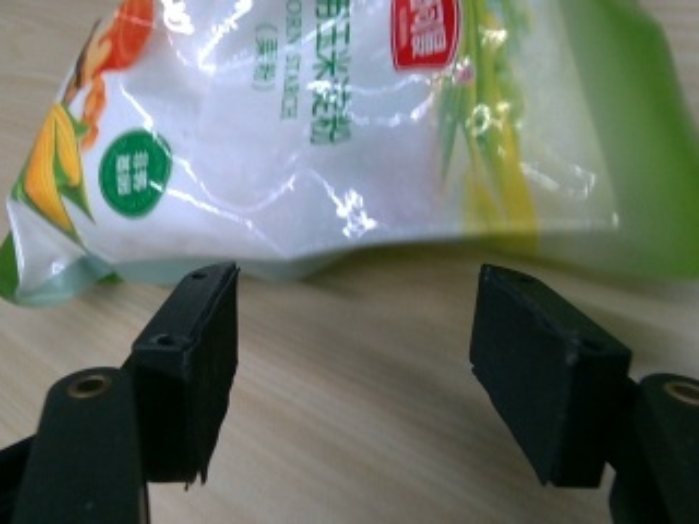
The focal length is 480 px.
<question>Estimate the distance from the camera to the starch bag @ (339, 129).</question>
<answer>roughly 5.3 inches</answer>
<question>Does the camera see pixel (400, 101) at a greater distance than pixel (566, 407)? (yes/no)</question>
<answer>yes</answer>
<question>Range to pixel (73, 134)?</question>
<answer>roughly 5.6 inches</answer>
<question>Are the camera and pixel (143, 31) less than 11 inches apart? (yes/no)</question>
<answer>yes</answer>
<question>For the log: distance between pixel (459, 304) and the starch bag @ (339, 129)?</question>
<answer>roughly 2.4 inches</answer>
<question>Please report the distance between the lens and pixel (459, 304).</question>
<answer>roughly 5.4 inches</answer>
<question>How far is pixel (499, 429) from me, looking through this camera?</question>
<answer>roughly 4.7 inches</answer>
